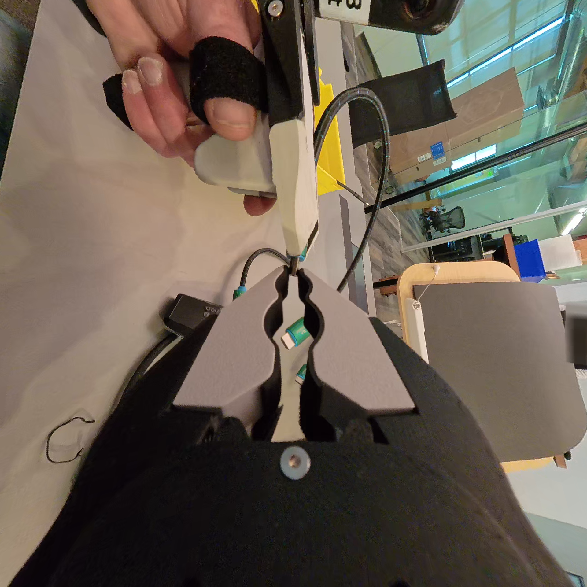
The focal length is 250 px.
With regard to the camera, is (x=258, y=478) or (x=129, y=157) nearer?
(x=258, y=478)

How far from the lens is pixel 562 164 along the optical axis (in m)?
3.960

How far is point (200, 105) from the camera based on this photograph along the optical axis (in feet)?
0.352

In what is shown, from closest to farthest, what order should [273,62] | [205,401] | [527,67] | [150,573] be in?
[150,573] < [205,401] < [273,62] < [527,67]

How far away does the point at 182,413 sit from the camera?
0.062 meters

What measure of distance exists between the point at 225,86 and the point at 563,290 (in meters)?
4.323

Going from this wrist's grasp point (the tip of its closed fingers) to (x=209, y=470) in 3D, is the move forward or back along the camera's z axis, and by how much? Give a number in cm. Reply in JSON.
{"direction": "back", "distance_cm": 10.4}

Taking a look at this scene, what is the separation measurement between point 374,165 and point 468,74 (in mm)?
3645

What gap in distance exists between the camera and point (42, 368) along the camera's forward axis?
7.13 inches

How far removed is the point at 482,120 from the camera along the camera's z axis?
2889 millimetres

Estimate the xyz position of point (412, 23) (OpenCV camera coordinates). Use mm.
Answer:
(67, -153, 139)

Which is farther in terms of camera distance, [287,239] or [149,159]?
[149,159]

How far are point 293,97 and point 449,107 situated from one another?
1.272 meters

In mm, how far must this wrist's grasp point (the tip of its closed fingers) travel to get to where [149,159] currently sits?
239

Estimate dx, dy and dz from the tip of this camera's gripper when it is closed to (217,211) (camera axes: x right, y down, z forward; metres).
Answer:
(-0.104, -0.097, 0.182)

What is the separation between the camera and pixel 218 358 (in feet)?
0.252

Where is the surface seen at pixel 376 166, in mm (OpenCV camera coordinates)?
(1262, -1920, 3730)

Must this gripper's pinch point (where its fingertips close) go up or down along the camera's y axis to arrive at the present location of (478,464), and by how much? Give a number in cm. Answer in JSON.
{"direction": "down", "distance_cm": 5.2}

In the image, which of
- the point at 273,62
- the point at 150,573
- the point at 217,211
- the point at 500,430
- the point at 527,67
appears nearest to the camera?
the point at 150,573

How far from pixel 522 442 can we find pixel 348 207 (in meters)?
0.621

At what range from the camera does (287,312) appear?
419 millimetres

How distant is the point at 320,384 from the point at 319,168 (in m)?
0.374

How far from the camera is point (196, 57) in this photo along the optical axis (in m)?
0.102

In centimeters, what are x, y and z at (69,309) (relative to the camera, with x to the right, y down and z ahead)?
(-18.0, 1.3, 19.9)

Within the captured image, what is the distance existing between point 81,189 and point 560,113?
218.97 inches

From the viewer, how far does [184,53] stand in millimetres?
131

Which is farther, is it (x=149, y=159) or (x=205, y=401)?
(x=149, y=159)
